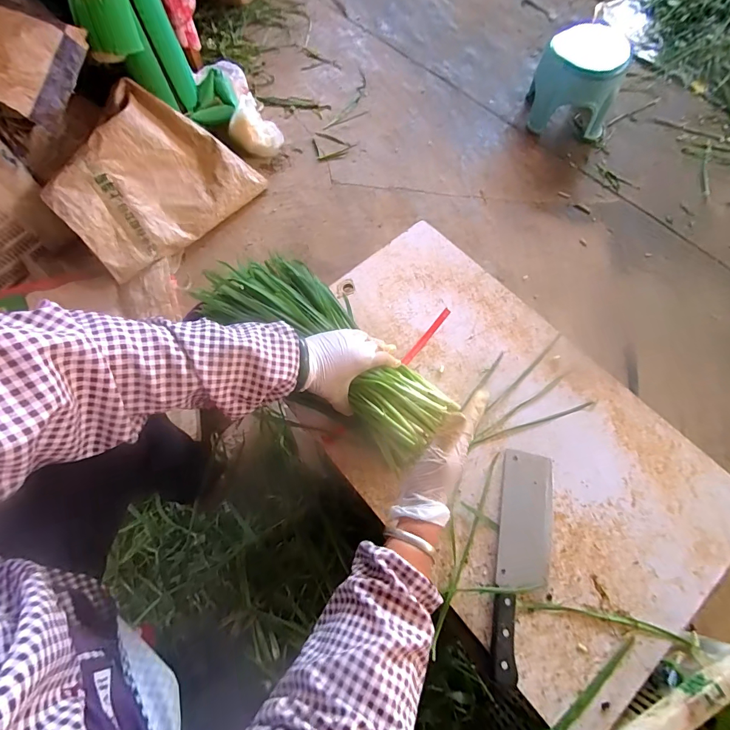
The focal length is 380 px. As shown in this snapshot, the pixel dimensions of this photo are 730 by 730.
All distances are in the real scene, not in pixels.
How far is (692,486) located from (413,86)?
151.0 centimetres

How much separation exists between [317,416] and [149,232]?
2.566 feet

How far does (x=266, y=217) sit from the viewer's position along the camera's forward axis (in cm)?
116.2

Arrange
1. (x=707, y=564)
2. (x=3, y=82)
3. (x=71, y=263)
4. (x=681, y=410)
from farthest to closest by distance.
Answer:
(x=71, y=263), (x=681, y=410), (x=3, y=82), (x=707, y=564)

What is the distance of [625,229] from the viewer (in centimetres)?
111.1

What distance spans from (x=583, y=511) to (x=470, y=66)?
5.366 feet

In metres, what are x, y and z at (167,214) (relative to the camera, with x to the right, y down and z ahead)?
(-0.533, -0.407, 1.029)

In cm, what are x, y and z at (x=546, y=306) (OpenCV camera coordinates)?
(47.9, -15.4, 100.2)

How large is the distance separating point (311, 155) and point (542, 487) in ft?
3.993

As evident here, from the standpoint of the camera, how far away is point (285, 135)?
1304 mm

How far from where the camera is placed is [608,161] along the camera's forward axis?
3.989 feet

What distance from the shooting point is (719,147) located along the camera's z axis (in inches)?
48.19

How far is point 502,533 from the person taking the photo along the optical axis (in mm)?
504

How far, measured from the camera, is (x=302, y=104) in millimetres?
1364

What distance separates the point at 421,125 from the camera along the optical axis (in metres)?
1.321

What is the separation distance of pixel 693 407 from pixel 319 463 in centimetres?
84.0

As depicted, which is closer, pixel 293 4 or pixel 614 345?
pixel 614 345

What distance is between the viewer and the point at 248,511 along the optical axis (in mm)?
702

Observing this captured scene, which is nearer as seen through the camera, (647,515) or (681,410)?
(647,515)

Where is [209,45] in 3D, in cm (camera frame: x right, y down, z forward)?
(-62.1, -128.1, 152.3)

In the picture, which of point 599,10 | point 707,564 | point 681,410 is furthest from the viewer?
point 599,10

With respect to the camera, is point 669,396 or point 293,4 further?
point 293,4

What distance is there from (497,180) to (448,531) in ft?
3.636
